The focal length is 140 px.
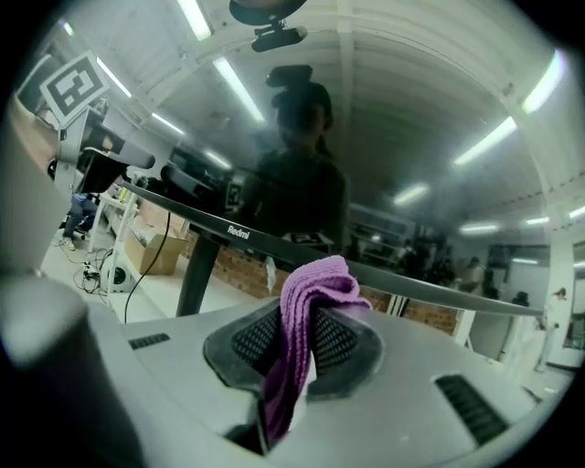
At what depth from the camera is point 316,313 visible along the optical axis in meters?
0.09

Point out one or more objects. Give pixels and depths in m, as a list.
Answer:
- cloth (302, 321): 0.085 m

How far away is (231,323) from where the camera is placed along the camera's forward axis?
0.195ft

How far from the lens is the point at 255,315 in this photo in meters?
0.07

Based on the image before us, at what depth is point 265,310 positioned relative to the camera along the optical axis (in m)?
0.08

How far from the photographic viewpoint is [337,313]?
0.08m

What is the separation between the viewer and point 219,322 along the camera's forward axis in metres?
0.06

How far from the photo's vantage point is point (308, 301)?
0.09m
